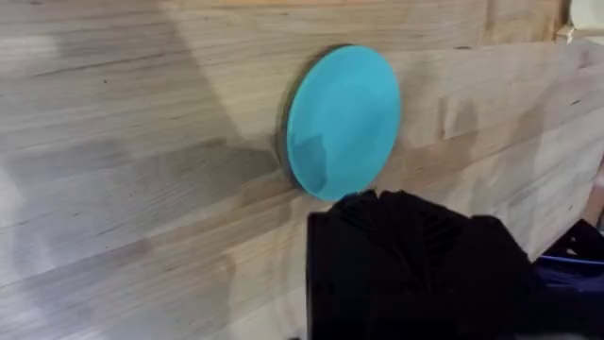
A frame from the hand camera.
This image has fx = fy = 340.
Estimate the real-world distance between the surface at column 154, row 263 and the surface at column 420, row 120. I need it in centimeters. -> Estimated: 25.6 cm.
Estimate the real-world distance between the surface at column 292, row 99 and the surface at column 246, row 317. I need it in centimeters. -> Estimated: 16.6 cm.
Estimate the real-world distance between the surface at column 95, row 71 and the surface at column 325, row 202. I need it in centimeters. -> Estimated: 17.9 cm.
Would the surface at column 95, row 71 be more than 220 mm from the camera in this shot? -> No
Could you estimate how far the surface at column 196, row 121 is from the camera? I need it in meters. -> The surface at column 196, row 121 sits about 0.192 m away.
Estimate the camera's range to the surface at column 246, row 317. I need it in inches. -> It's about 10.3 in away.
